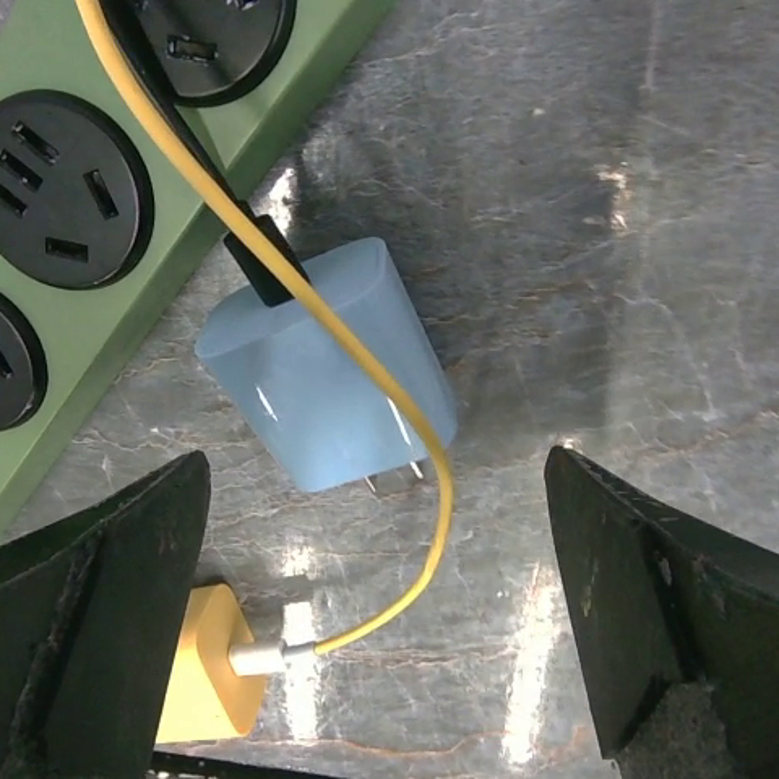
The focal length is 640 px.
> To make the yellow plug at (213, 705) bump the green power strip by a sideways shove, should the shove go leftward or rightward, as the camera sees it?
leftward
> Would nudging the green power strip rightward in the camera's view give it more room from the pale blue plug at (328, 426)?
no
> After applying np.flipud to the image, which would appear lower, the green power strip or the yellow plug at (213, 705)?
the green power strip
